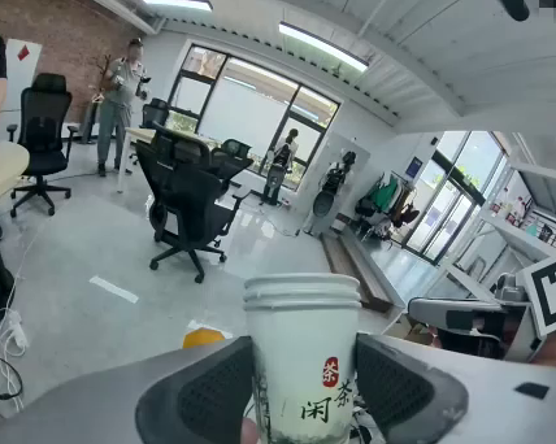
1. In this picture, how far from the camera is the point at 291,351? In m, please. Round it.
About 0.08 metres.
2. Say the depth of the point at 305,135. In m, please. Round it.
Estimated at 4.09 metres.
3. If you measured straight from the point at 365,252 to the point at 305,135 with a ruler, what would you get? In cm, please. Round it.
About 275 centimetres apart.
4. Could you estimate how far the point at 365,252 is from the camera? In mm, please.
It's about 3058 millimetres away.
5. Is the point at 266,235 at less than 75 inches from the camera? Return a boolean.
false
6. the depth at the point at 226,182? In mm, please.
Depth: 2310 millimetres.
